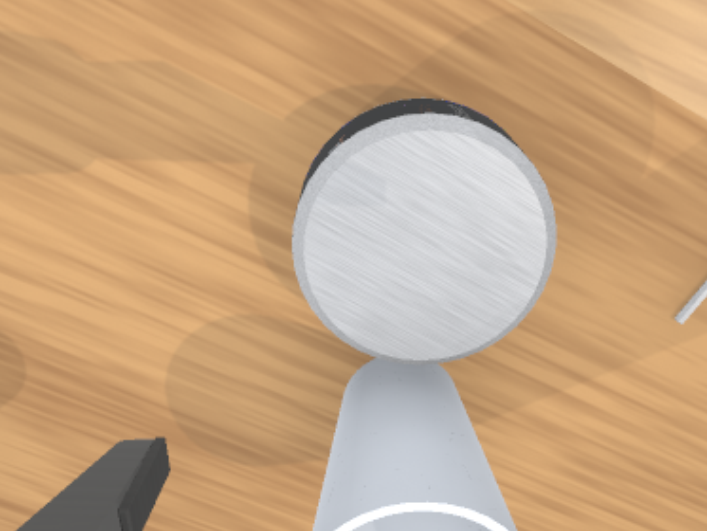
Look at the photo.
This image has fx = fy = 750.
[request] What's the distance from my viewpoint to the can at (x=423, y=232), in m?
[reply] I'd say 0.234 m.
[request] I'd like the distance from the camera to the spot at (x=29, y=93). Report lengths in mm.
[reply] The camera is 256 mm from the spot at (x=29, y=93).
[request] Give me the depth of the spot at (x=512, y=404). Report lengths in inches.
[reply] 11.7 in.
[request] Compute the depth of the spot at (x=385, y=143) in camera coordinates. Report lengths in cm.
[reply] Somewhere near 22.4 cm.
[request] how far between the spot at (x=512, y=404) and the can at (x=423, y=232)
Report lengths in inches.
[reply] I get 4.0 in.
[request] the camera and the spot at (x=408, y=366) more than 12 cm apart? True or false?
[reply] True
